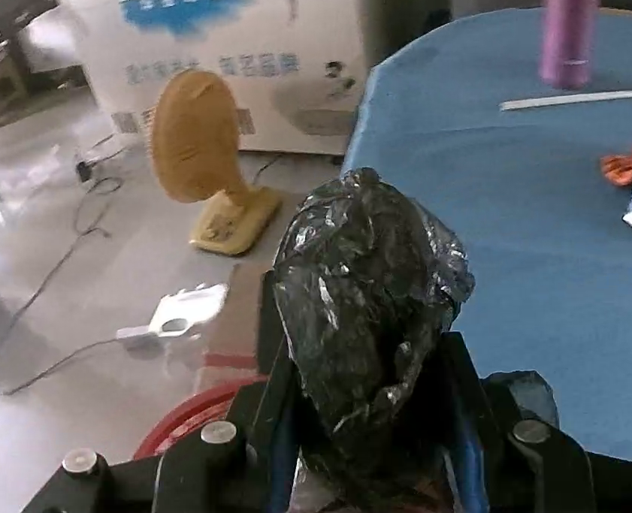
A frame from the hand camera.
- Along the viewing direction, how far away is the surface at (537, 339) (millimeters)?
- 261 millimeters
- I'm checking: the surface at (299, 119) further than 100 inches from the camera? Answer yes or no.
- No
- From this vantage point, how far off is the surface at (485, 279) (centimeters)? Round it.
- 30 centimeters
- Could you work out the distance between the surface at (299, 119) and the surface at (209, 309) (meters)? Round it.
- 0.68 meters
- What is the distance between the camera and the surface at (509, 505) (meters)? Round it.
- 0.06 meters
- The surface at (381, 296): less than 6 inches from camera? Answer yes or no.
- Yes
